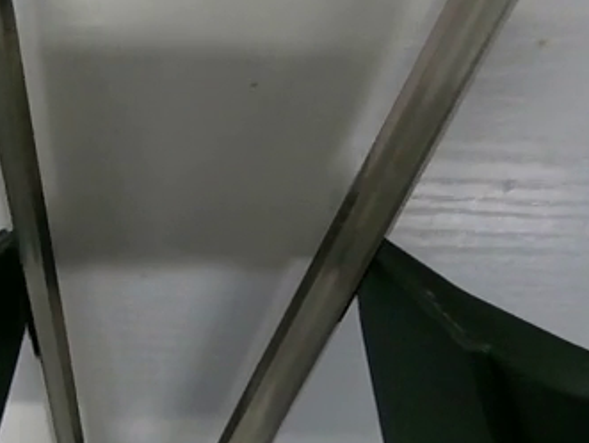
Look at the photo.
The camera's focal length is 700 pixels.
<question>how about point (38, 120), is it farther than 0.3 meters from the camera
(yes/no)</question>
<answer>no</answer>
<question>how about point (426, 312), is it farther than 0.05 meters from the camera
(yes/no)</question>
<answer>yes</answer>
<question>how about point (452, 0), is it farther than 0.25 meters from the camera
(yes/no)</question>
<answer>no</answer>
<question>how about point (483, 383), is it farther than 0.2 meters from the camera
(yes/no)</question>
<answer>no</answer>
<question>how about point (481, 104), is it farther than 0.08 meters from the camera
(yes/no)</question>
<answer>yes</answer>
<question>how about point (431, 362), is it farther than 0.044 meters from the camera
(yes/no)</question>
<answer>yes</answer>
